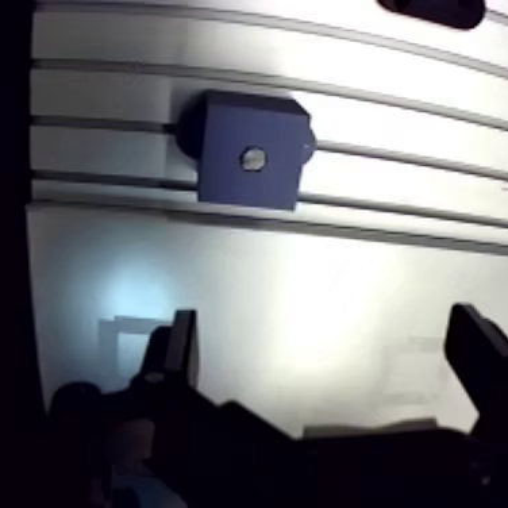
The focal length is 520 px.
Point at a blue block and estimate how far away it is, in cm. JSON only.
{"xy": [257, 126], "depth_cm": 36.0}
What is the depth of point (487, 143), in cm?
44.4
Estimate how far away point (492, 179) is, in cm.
46.2
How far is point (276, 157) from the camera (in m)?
0.371
